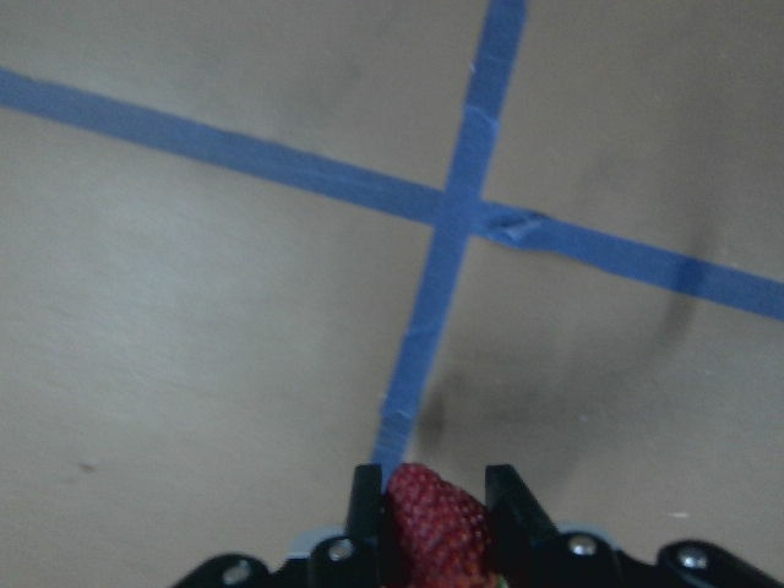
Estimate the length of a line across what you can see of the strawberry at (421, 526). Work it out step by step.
Real size ≈ 2.5 cm
Endpoints: (387, 526), (486, 526)
Apparent size = 486 - 387 = 99 px
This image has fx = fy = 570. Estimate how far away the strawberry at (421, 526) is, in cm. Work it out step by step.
Depth = focal length * real size / apparent size = 570 * 2.5 / 99 = 14.4 cm
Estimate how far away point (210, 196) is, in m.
0.172
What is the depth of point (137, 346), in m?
0.185
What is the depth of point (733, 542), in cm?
18.1
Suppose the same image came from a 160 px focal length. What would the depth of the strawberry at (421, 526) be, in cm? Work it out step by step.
Depth = focal length * real size / apparent size = 160 * 2.5 / 99 = 4.0 cm
